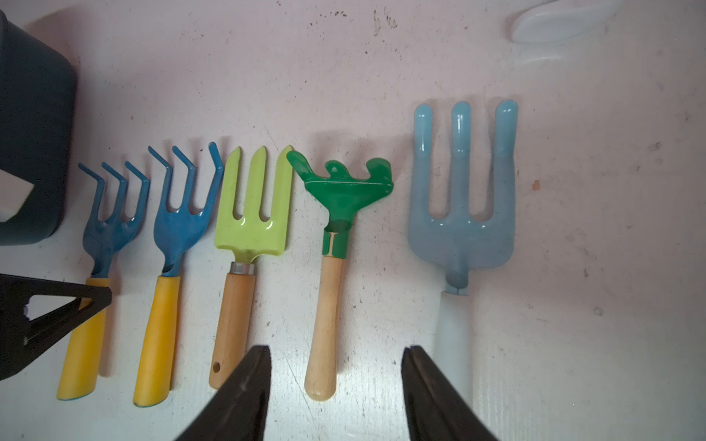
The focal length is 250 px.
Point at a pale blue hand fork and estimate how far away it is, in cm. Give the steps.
Pixel: (464, 244)
Edge pixels: (460, 294), (465, 102)
Apparent span = √((465 − 460)² + (294 − 102)²) = 192 px
Actual span ≈ 11.7 cm
Depth = focal length × actual span / apparent span = 250 × 11.7 / 192 = 15.2 cm
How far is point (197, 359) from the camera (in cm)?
22.1
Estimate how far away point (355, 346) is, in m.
0.184
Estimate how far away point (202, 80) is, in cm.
25.5
